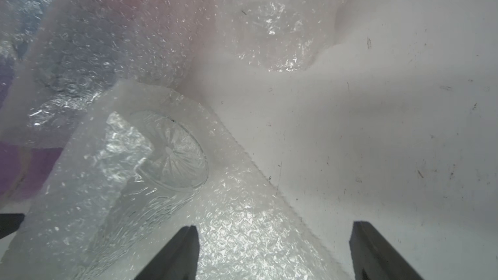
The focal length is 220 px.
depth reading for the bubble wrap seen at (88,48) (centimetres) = 20.4
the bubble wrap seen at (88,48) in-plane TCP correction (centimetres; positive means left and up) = +15.7, +4.3
